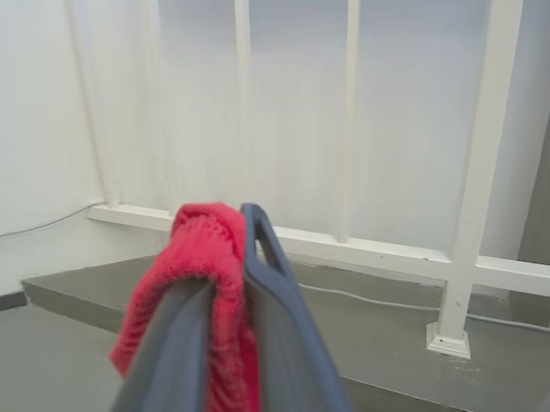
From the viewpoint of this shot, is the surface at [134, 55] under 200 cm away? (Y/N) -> Y
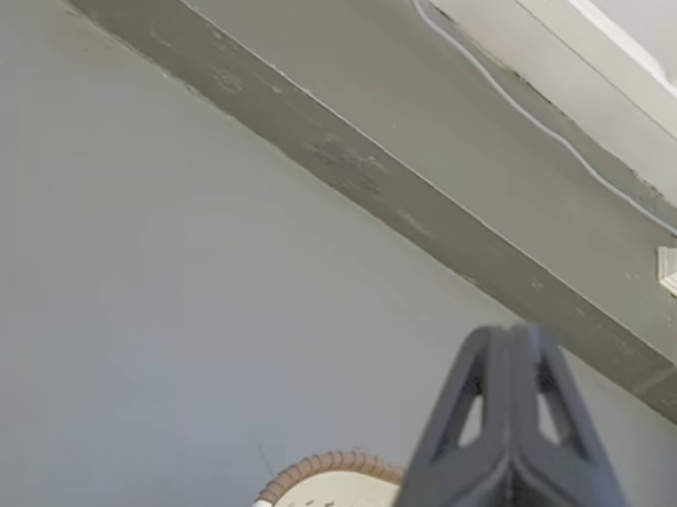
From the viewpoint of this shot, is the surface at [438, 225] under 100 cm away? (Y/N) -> Y
